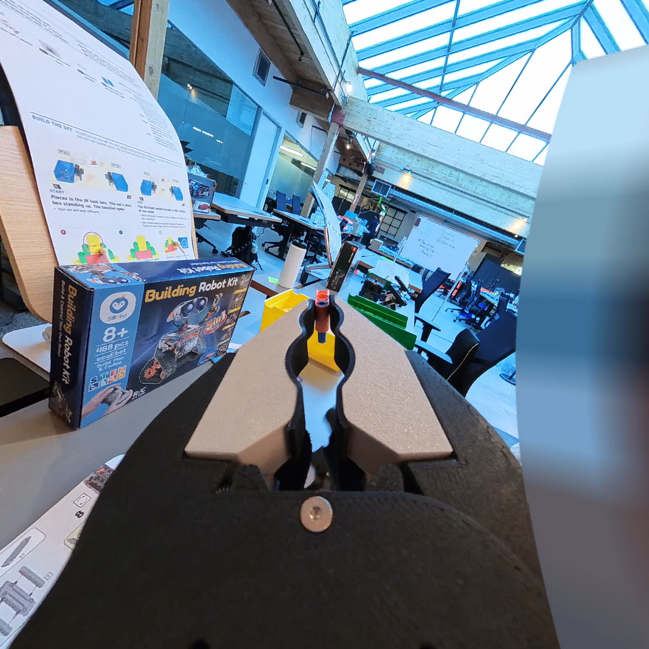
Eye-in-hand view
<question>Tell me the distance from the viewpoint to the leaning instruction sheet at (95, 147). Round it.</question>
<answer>0.38 meters</answer>
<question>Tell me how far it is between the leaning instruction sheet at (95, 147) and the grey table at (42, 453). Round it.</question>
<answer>0.41 meters</answer>
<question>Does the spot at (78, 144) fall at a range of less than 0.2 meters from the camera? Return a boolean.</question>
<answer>false</answer>
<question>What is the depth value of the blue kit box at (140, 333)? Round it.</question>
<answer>0.39 meters</answer>
